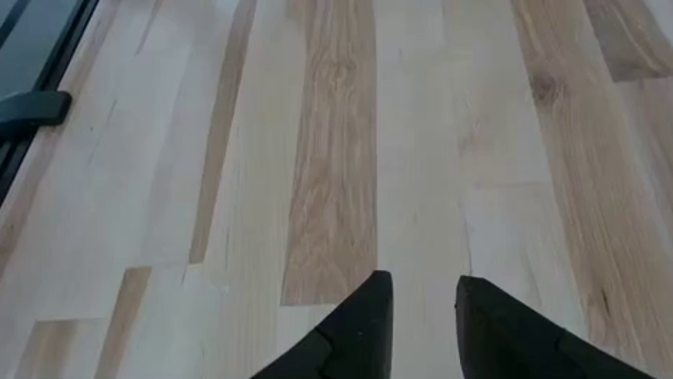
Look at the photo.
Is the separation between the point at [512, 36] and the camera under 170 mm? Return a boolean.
false
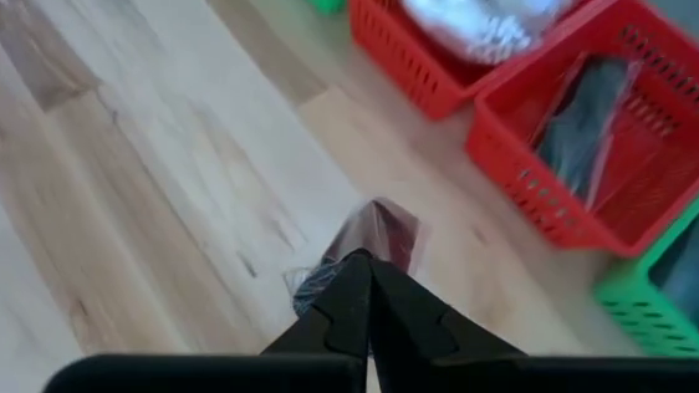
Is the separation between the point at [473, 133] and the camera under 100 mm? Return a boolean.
false
